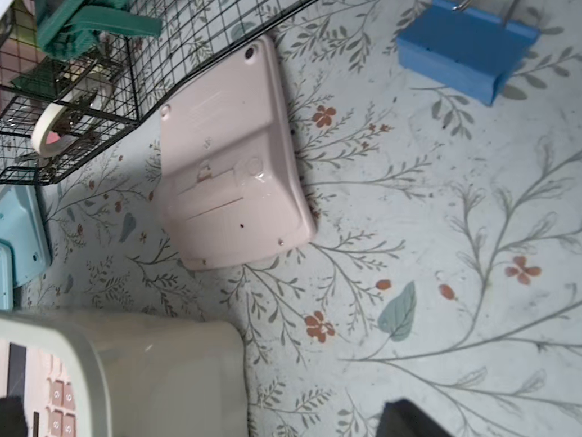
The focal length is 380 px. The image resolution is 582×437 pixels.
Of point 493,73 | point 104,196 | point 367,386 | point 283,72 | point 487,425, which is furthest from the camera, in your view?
point 104,196

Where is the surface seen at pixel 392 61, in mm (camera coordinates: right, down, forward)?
(55, -85, 232)

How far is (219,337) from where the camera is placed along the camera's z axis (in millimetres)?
253

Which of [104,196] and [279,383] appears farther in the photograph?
[104,196]

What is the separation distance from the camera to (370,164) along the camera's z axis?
0.239 meters

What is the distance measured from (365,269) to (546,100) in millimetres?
113

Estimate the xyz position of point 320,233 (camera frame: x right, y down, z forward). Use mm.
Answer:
(16, 9, 256)

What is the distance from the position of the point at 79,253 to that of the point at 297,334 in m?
0.282

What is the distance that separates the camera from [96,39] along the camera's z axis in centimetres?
22.9

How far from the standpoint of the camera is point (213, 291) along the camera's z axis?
0.301 metres

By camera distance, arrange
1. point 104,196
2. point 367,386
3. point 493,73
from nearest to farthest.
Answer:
point 493,73
point 367,386
point 104,196

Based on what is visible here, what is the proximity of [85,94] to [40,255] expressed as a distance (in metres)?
0.205

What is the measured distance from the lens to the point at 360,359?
0.243m

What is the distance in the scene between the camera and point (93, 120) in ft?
1.168

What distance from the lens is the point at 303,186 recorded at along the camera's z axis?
26.3cm

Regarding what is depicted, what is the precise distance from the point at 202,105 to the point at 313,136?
0.095 metres

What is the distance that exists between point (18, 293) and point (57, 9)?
435mm

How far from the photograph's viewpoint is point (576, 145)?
197mm

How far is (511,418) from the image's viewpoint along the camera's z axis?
0.209 metres

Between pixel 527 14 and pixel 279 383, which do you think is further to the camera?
pixel 279 383

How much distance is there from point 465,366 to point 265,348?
0.121 m

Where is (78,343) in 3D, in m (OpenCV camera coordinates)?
(-0.097, 0.053, 0.158)

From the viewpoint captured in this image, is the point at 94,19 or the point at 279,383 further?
the point at 279,383
